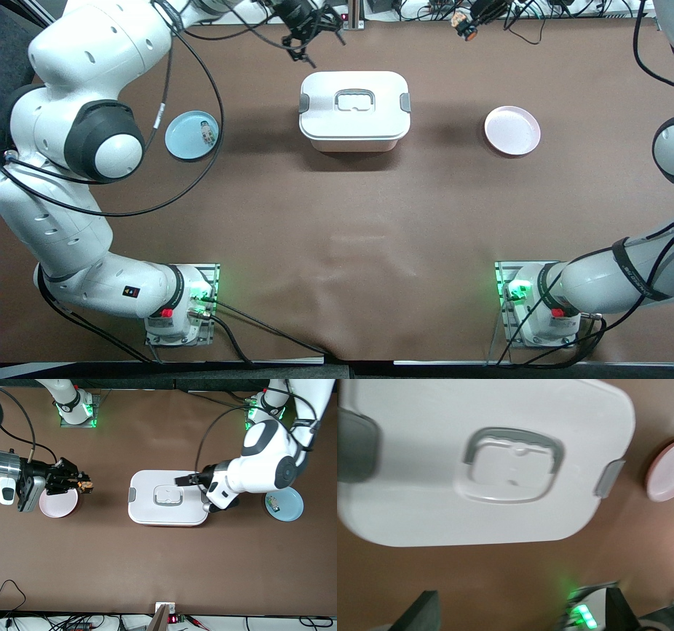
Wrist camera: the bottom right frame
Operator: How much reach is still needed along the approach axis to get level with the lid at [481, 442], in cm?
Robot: 14.3
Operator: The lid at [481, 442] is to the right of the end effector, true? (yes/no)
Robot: no
